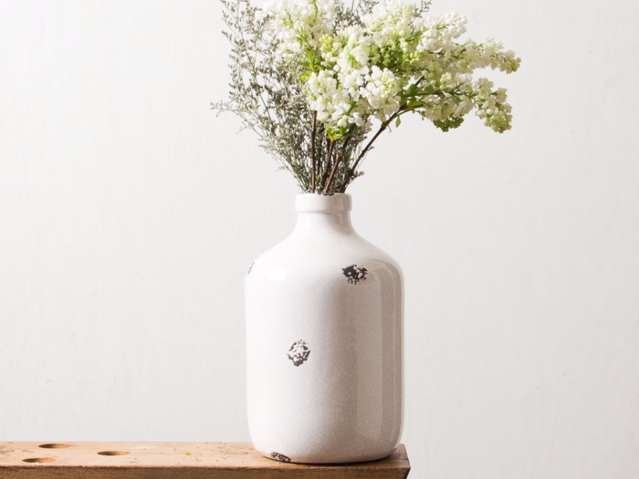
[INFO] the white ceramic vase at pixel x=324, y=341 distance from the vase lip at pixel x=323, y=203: 0.6 feet
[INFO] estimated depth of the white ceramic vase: 5.1 feet
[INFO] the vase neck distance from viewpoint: 5.3 feet
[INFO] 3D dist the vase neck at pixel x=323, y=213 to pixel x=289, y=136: 0.4 feet
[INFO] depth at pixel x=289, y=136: 5.4 feet
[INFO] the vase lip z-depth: 5.3 feet
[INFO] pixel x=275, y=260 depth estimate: 5.2 feet
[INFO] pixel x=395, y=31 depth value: 5.0 feet
